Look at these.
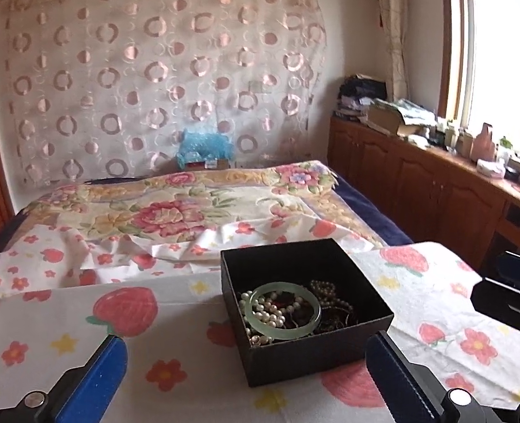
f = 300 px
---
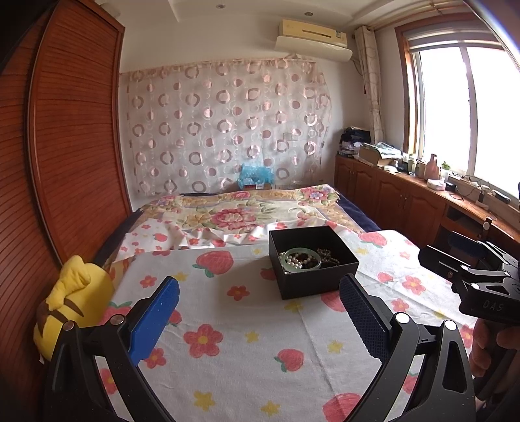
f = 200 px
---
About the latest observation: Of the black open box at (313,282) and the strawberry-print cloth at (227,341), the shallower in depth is the strawberry-print cloth.
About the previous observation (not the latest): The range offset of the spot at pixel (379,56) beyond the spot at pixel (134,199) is 0.83 m.
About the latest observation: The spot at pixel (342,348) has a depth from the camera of 0.21 m.
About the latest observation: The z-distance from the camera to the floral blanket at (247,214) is 1.24 m.
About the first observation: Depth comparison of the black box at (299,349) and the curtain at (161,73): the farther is the curtain.
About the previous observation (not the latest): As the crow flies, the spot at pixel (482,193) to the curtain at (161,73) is 1.95 m.
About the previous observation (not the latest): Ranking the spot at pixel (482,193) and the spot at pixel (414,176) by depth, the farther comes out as the spot at pixel (414,176).
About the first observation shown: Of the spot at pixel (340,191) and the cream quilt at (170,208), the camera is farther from the spot at pixel (340,191).
